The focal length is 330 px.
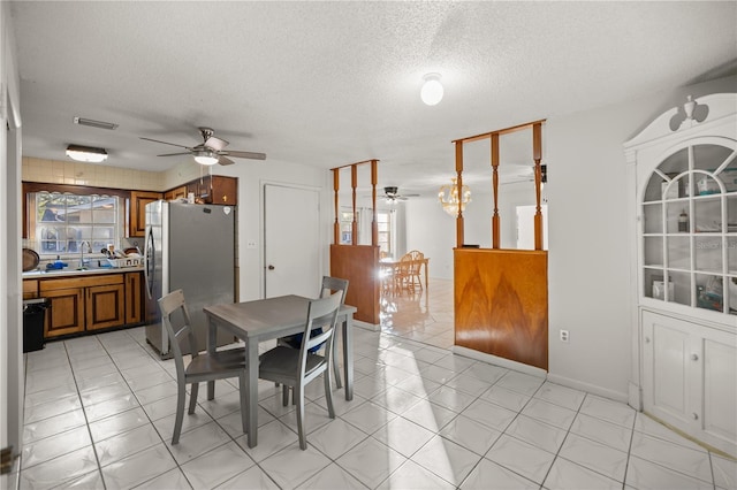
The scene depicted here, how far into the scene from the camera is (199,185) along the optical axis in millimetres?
4188

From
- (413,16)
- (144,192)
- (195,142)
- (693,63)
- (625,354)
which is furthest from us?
(144,192)

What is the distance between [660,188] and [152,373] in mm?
4545

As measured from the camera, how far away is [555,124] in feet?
9.58

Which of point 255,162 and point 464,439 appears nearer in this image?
point 464,439

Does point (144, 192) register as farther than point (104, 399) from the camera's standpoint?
Yes

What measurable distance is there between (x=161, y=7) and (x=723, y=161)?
323 centimetres

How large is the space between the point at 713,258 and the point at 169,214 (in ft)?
14.9

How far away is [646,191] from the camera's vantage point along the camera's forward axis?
2.42 metres

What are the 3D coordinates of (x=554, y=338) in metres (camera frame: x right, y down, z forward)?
(1.67, 0.84, 2.96)

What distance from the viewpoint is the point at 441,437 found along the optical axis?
2.16 meters

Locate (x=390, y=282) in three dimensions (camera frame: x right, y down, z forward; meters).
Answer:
(0.51, 0.84, 7.45)

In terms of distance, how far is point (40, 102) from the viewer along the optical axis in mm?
2582

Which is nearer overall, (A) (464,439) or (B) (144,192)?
(A) (464,439)

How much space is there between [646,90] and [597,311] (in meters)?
1.70

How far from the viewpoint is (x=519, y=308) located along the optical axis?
3.16 m

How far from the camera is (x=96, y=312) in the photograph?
171 inches

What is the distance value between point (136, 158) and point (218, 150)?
86.5 inches

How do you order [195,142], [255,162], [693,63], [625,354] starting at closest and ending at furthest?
[693,63] < [625,354] < [195,142] < [255,162]

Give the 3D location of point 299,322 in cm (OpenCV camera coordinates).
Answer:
(-47, 54, 229)

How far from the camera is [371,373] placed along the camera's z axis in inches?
125

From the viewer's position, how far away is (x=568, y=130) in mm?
2848

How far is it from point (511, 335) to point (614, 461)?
1360mm
